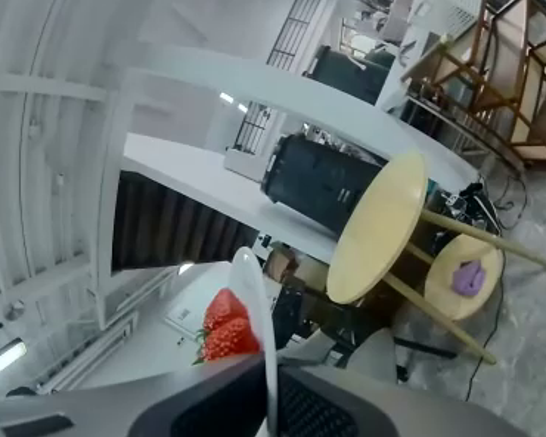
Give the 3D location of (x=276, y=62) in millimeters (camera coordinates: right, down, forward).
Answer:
(108, -4274, 5594)

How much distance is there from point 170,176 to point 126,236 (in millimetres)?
1113

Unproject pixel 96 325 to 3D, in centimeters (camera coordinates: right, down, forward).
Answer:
(-225.9, 130.7, 220.1)

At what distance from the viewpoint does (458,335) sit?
583mm

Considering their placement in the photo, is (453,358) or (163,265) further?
(163,265)

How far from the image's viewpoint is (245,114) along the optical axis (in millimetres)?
5798

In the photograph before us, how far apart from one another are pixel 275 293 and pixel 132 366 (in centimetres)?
233.8

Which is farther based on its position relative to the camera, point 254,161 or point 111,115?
point 254,161

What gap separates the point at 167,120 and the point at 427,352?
6100mm

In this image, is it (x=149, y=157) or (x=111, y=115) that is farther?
(x=149, y=157)

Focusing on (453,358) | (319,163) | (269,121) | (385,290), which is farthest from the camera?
(269,121)

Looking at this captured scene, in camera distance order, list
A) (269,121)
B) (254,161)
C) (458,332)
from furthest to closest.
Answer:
(269,121) → (254,161) → (458,332)

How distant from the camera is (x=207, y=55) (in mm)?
1202

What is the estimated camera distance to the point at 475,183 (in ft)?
3.009

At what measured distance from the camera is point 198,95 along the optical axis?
5023 millimetres

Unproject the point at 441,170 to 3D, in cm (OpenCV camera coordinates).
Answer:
(93.1, -28.6, 107.5)

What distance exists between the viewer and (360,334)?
964 mm

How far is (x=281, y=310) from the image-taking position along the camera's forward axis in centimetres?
111.9

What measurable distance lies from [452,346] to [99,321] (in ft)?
10.647

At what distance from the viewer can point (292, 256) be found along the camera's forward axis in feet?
6.769

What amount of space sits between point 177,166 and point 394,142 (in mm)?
1829

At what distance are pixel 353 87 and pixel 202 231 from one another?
2411mm

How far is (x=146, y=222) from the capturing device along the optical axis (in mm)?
2416
